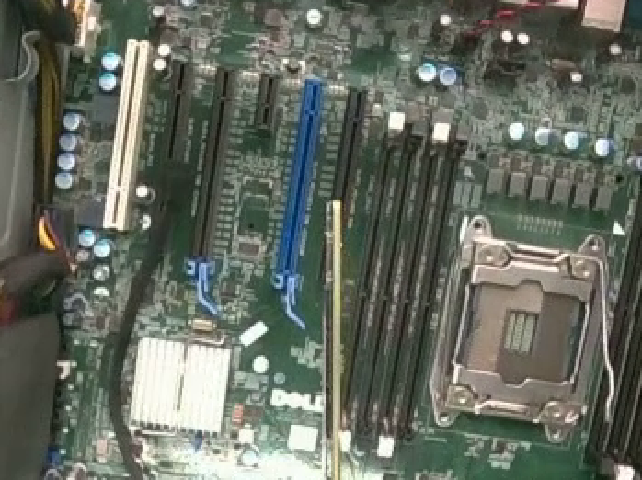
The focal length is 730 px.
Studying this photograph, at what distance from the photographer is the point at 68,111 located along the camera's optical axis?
34.1 centimetres

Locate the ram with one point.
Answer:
(335, 341)

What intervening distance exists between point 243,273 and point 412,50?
0.131 metres

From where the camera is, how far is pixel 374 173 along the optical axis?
0.346 meters

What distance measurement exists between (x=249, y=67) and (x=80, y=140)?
0.086 metres

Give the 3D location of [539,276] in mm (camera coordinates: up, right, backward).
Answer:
(-18, 103, -347)

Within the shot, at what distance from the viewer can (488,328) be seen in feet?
1.146

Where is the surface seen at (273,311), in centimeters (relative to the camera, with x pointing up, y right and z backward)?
(-3.5, -2.3, -34.7)

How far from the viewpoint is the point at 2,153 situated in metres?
0.299

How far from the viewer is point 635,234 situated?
1.149ft

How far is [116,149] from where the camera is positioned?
32.8 centimetres

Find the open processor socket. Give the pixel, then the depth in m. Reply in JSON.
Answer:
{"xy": [519, 326], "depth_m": 0.350}

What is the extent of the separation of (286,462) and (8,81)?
0.700 feet

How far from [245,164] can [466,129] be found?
0.102 meters

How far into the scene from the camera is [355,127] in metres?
0.337

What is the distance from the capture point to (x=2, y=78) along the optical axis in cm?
28.9
